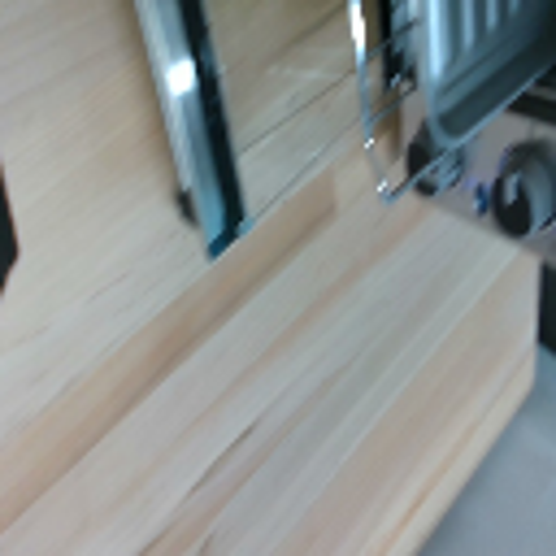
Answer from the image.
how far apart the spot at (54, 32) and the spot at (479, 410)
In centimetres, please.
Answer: roughly 54.8 cm
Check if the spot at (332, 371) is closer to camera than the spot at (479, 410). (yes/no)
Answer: yes
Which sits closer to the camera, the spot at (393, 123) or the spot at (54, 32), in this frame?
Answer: the spot at (54, 32)
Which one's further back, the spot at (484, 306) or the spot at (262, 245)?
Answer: the spot at (484, 306)
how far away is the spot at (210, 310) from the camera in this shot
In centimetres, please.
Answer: roughly 35.9 cm
